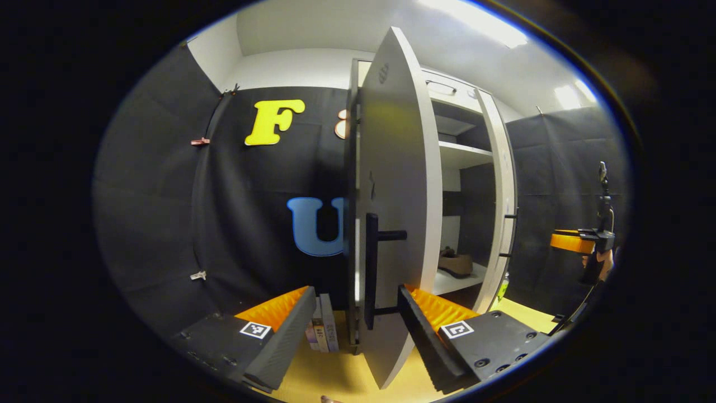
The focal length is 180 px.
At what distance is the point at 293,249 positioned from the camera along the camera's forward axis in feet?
2.811

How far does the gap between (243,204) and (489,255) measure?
1087 millimetres

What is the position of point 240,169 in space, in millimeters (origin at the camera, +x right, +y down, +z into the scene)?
(-581, -200, 733)

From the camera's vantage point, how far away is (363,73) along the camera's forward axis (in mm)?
395

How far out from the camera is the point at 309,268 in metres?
0.885

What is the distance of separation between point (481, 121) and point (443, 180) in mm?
326

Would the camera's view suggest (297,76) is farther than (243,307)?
Yes

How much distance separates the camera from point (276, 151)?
31.71 inches

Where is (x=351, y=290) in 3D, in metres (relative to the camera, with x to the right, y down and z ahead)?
(-0.018, 0.256, 0.425)

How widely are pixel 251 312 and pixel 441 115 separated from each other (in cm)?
70.6

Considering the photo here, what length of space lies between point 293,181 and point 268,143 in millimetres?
271

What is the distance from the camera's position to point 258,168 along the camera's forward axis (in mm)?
773

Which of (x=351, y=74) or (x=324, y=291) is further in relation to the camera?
(x=324, y=291)

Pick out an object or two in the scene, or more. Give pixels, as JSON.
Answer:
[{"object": "booth wall", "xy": [156, 212]}]

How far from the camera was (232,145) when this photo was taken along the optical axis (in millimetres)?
708

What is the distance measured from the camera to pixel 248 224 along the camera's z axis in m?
0.760

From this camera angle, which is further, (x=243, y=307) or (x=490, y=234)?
(x=243, y=307)

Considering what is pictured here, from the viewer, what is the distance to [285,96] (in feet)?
2.618
